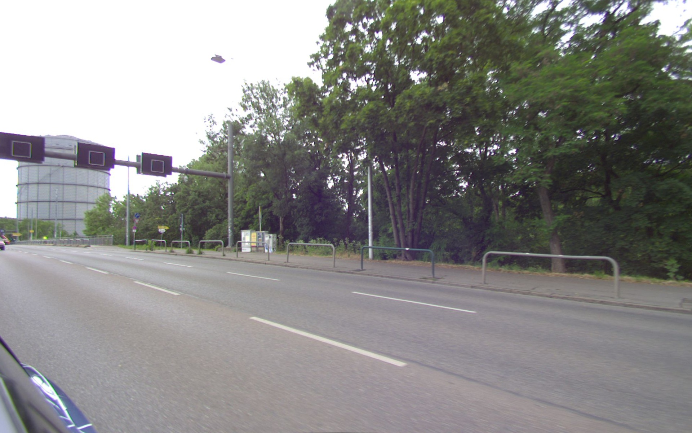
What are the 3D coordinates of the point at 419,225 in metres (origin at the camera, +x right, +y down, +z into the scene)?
(3.58, 0.45, 16.29)

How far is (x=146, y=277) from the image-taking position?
37.9ft

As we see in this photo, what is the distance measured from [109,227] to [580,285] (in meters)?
66.5

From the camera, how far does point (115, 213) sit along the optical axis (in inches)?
2265

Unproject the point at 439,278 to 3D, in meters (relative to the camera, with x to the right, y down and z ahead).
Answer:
(3.00, 1.86, 10.88)

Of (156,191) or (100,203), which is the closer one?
(156,191)

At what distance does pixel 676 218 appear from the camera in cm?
1170

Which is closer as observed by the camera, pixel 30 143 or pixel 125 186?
pixel 30 143

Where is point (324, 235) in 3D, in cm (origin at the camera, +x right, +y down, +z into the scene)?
(-161, 200, 3618)

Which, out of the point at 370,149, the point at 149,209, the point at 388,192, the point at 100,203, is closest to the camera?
the point at 370,149

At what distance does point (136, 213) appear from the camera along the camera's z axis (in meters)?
48.6

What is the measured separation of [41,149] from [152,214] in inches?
1189

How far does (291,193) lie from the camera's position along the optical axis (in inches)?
1381

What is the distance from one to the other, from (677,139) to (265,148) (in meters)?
22.1

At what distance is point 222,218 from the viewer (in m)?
43.1

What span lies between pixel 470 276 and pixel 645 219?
6.22 m

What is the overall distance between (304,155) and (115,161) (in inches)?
446

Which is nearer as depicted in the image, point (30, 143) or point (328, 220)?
point (30, 143)

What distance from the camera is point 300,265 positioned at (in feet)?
51.2

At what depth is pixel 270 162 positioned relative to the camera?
85.7ft

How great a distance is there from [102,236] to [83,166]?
37.2 metres

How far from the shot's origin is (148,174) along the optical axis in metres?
22.0

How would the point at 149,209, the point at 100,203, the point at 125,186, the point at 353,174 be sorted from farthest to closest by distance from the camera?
the point at 100,203
the point at 125,186
the point at 149,209
the point at 353,174
